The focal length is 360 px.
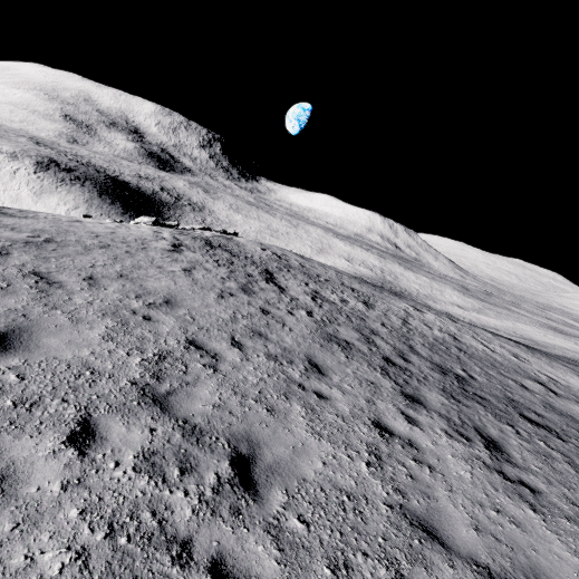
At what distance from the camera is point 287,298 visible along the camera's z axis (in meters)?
13.9

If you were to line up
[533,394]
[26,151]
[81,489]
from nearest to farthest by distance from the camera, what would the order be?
[81,489] < [533,394] < [26,151]

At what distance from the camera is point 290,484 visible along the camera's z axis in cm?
448

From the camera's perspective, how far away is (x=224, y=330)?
876cm

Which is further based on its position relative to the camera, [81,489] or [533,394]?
[533,394]

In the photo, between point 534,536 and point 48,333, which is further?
point 48,333

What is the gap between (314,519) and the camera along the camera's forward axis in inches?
160

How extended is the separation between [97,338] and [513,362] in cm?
1736

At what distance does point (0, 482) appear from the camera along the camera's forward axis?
11.4 ft

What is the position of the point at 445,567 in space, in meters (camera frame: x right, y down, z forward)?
(1.82, 3.23, 3.91)

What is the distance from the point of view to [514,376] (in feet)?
44.6

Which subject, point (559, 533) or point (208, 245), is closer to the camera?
point (559, 533)

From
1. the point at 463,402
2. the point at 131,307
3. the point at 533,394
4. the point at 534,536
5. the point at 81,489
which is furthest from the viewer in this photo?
the point at 533,394

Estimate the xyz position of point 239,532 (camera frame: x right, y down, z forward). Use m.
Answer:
(-0.50, 2.51, 3.63)

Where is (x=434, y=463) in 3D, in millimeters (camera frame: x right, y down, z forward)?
(2524, 3022, 5908)

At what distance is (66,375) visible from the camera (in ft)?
17.4

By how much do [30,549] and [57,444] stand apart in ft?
4.10

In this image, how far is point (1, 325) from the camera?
19.9ft

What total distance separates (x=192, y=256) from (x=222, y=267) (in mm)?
1425

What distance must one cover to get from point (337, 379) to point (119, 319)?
15.8ft

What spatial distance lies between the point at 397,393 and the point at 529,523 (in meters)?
3.59

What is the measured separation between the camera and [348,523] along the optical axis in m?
4.13

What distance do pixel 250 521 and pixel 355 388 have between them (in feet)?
14.7
